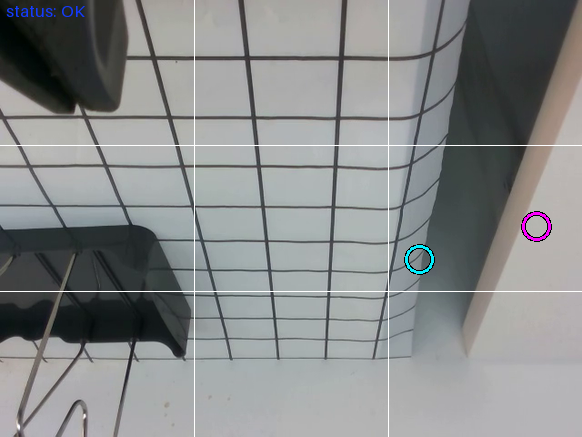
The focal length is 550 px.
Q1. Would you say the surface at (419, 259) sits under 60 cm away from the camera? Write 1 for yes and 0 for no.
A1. 1

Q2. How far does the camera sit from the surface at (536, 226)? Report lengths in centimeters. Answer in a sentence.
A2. It's 42.9 cm away.

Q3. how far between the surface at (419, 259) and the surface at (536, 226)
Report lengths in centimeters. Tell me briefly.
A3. Around 10.0 cm.

